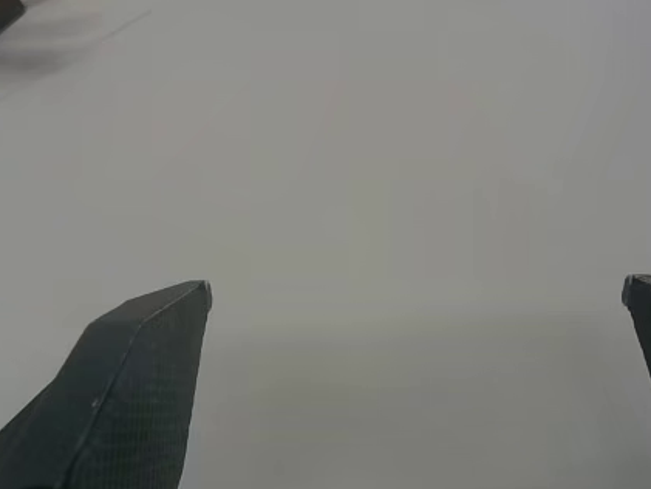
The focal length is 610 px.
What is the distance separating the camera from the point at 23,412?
0.208ft

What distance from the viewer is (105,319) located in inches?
3.00

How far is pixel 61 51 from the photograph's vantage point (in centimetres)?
32.3

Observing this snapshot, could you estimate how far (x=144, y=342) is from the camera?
0.074 m

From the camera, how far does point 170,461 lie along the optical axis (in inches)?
3.15

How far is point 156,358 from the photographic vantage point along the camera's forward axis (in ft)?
0.252

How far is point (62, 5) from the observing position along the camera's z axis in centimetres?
38.0

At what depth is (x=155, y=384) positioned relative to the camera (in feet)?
0.249

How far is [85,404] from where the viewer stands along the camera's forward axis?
0.207 ft
